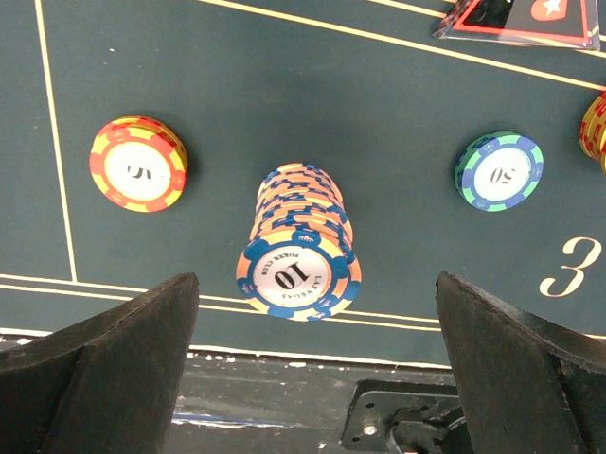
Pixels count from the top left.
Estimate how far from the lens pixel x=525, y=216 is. The distance between the lens and pixel x=525, y=216 is 21.8 cm.
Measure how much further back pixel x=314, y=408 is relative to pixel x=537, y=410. The depth gap between pixel x=537, y=410 and the farther pixel x=314, y=408 is 21.3 cm.
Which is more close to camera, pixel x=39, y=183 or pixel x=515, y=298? Of pixel x=39, y=183 and pixel x=515, y=298, the camera is closer to pixel x=39, y=183.
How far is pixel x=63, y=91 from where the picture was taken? The estimated depth of pixel x=63, y=91 from the camera is 17.6 cm.
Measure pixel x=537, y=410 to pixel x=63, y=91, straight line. The Euclidean distance from pixel x=537, y=410 to pixel x=63, y=91 measures 20.0 cm.
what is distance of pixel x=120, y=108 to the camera From where the picture was taken, pixel x=120, y=108 is about 18.1 cm away.
